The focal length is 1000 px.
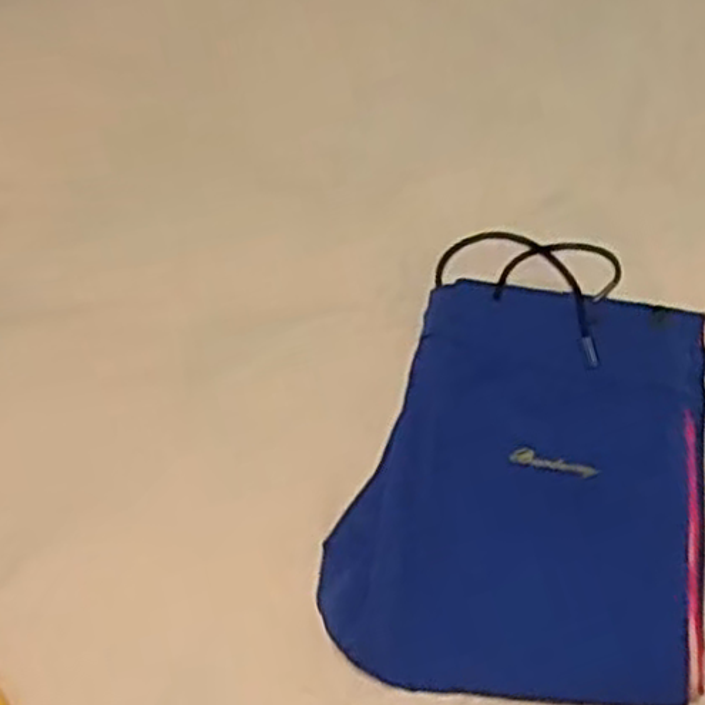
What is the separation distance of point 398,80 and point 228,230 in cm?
19.6

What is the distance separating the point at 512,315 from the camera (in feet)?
2.57

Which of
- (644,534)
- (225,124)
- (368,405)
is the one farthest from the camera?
(225,124)

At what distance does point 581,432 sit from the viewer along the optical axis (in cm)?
72.1

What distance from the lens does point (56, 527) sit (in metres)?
0.77

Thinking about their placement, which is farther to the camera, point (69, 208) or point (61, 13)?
point (61, 13)

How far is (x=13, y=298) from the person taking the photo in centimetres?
82.6

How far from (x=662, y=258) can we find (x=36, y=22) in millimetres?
568

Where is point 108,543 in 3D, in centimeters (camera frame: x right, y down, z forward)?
(-17.9, 14.4, 76.5)

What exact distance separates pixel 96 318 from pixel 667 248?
1.475 feet

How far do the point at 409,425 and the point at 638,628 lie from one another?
225 mm

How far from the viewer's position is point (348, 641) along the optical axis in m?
0.70

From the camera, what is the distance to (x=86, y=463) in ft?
2.57

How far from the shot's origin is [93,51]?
0.93m

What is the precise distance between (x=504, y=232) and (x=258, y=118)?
0.22 metres

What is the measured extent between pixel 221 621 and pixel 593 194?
44.8cm

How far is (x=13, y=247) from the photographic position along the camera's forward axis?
0.84 meters

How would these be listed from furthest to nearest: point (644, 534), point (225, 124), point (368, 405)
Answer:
point (225, 124), point (368, 405), point (644, 534)

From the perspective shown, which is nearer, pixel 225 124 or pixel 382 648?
pixel 382 648

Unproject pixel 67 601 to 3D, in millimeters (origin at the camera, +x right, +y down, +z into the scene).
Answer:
(-204, 183, 745)

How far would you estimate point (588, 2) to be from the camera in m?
0.92

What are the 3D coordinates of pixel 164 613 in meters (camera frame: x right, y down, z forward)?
(-0.136, 0.192, 0.741)

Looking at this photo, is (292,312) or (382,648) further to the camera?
(292,312)
